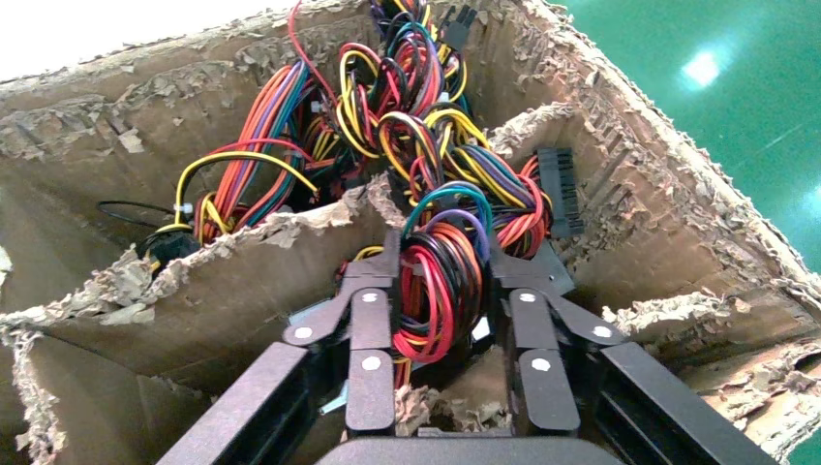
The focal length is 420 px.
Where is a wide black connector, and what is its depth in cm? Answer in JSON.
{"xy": [557, 176], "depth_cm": 24.2}
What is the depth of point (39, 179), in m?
0.208
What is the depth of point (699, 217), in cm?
19.1
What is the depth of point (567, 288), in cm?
28.8
